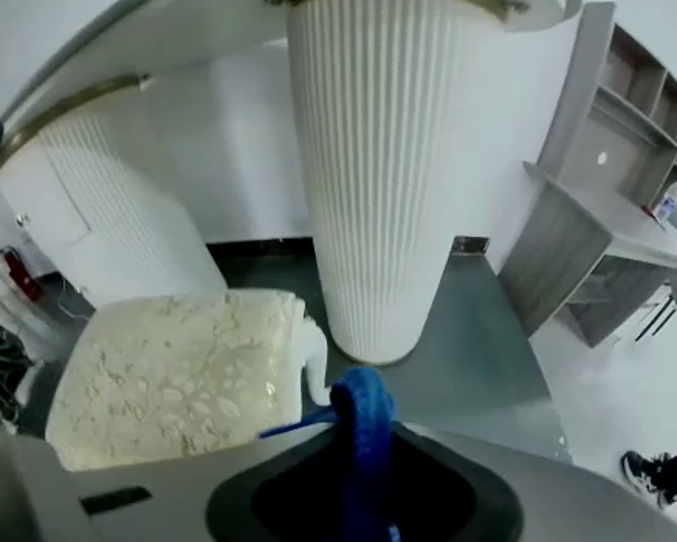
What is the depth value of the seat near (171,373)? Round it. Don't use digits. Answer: Nineteen centimetres
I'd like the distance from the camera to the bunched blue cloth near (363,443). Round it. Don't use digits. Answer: Nine centimetres
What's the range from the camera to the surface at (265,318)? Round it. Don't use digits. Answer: Twenty-four centimetres
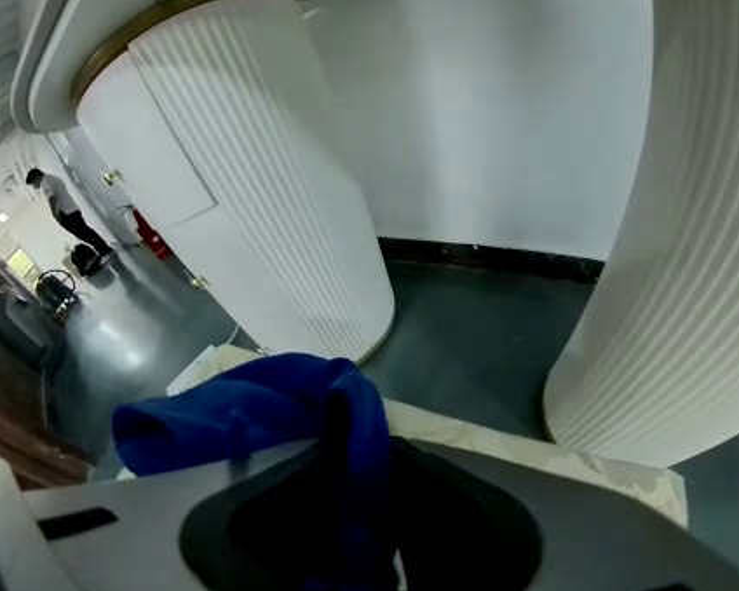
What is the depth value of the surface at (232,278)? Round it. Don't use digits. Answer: Forty centimetres
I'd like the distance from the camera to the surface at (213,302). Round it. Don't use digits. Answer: One hundred five centimetres
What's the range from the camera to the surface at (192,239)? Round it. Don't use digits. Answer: Thirty-five centimetres
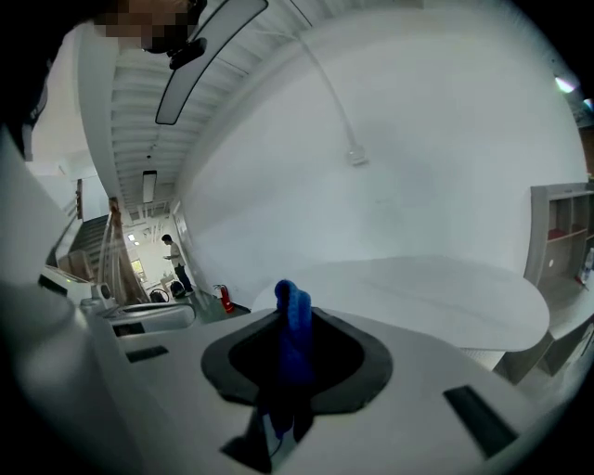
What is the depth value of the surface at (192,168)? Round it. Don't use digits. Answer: One hundred seventy-two centimetres
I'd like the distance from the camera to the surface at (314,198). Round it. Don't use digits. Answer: Eighty-five centimetres
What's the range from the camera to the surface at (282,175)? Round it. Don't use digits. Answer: Ninety-three centimetres
